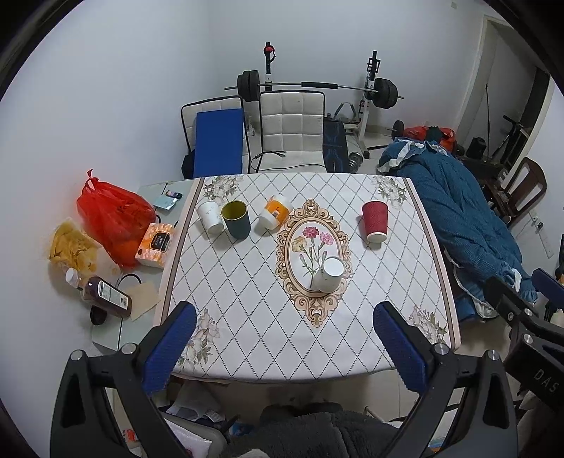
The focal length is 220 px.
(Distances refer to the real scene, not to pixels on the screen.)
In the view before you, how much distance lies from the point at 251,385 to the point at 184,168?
1.352m

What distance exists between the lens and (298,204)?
0.705 m

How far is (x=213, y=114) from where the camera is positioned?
3.532 ft

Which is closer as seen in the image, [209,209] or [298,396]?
[209,209]

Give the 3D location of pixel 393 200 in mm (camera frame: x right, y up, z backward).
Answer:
(403, 140, -715)

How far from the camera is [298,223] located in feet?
2.176

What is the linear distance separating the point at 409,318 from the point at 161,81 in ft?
4.789

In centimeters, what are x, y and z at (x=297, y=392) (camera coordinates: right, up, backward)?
(7.4, -83.3, -95.9)

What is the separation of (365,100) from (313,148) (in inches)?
43.47

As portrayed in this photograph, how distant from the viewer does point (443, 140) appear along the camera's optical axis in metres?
1.773

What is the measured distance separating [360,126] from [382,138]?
0.424 m

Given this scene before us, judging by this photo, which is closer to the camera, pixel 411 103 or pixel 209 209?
pixel 209 209

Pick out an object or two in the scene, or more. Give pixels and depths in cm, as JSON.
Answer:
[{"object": "red ribbed cup", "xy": [375, 221], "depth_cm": 58.7}, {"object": "tablecloth", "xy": [247, 317], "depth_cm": 51.1}, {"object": "white cup", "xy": [329, 275], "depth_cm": 48.1}, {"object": "red bag", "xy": [113, 215], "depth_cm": 50.2}, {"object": "teal quilt", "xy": [468, 226], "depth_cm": 101.9}, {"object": "orange-and-white container", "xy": [275, 212], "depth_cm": 60.8}]

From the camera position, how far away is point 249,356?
45.7cm

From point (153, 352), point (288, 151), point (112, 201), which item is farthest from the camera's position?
point (288, 151)

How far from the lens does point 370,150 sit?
206.8cm

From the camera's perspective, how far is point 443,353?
0.191ft

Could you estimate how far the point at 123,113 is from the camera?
1.909 ft
